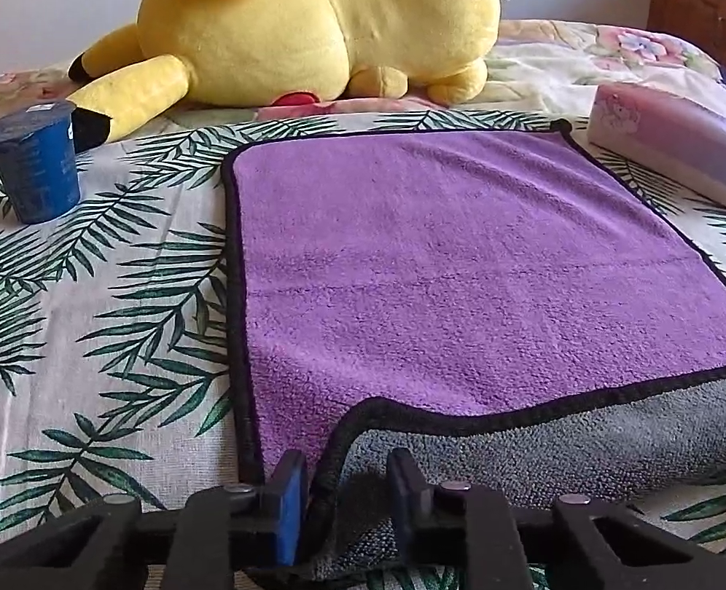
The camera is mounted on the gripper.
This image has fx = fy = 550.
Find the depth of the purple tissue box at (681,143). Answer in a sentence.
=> Looking through the camera, the purple tissue box at (681,143) is about 36.9 cm away.
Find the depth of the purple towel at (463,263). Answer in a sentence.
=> Looking through the camera, the purple towel at (463,263) is about 26.8 cm away.
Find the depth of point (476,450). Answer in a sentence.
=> Looking through the camera, point (476,450) is about 16.6 cm away.
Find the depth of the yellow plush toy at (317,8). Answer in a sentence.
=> Looking through the camera, the yellow plush toy at (317,8) is about 46.5 cm away.
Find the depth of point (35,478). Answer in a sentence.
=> Looking through the camera, point (35,478) is about 16.3 cm away.
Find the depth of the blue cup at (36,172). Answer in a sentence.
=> Looking through the camera, the blue cup at (36,172) is about 28.2 cm away.
